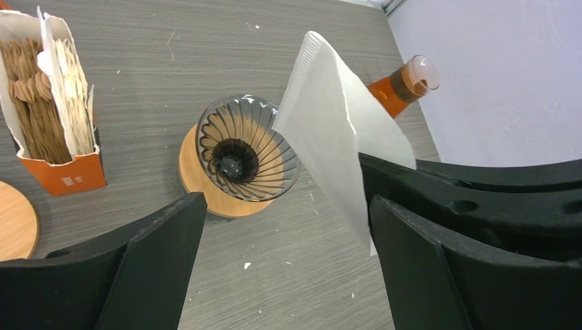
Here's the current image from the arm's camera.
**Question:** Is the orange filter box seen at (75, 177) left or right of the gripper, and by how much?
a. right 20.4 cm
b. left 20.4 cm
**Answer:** b.

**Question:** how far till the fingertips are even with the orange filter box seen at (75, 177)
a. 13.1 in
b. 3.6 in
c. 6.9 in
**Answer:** b.

